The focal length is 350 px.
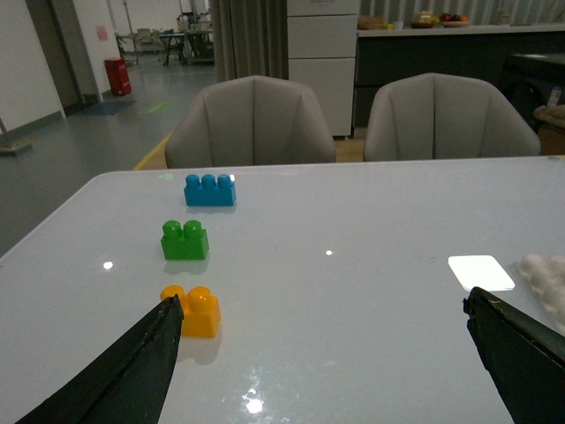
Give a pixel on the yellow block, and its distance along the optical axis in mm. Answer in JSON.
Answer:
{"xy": [194, 314], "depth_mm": 399}

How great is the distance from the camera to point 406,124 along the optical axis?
40.06 inches

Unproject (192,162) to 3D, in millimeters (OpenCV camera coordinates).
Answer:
(-256, -156, 1011)

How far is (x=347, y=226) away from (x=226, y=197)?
0.789ft

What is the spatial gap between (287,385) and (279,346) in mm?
49

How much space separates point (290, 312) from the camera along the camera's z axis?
1.465 ft

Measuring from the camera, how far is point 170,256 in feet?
1.791

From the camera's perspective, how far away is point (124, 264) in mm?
549

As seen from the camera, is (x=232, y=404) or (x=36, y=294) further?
(x=36, y=294)

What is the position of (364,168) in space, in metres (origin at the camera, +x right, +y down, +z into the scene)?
(0.201, -0.120, 0.864)

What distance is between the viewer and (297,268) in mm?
527

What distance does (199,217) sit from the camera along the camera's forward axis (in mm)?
669

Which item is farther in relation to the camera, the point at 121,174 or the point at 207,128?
the point at 207,128

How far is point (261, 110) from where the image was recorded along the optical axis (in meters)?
1.040

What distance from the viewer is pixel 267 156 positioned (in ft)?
3.483

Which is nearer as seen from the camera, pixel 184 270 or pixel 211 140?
pixel 184 270

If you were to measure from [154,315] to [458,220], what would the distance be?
2.102 ft

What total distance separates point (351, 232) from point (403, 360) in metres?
0.261
